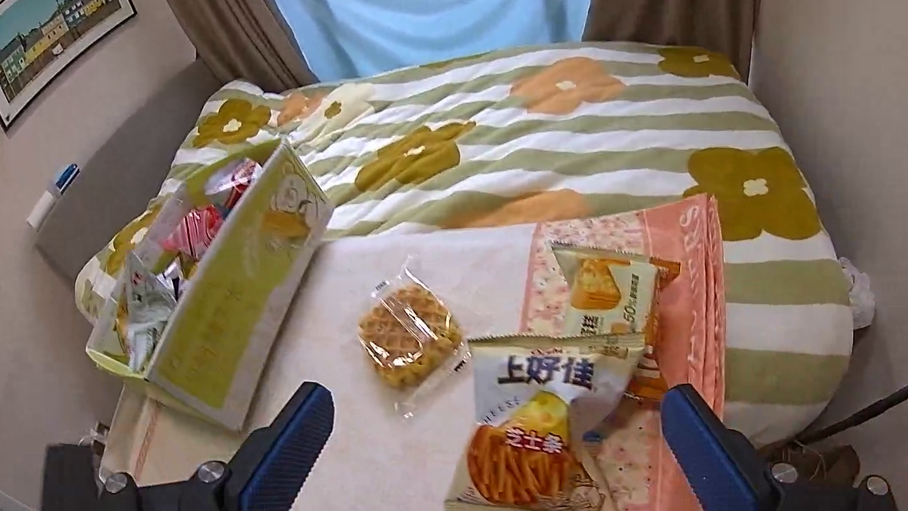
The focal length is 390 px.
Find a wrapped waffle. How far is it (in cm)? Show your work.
Location: (410, 336)
Opposite edges: (374, 368), (442, 303)
Apparent span = √((442 - 374)² + (368 - 303)²) = 94 px
Physical span ≈ 8.1 cm
Depth = focal length × physical span / apparent span = 390 × 8.1 / 94 = 33.6 cm
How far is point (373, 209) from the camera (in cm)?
77.9
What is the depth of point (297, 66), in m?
1.38
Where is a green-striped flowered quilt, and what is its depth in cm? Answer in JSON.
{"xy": [557, 128], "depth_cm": 81.2}
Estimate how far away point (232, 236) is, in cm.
30.3
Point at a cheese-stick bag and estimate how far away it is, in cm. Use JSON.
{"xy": [537, 442], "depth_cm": 21.0}
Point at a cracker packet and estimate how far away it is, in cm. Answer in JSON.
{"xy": [612, 288], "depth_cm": 26.9}
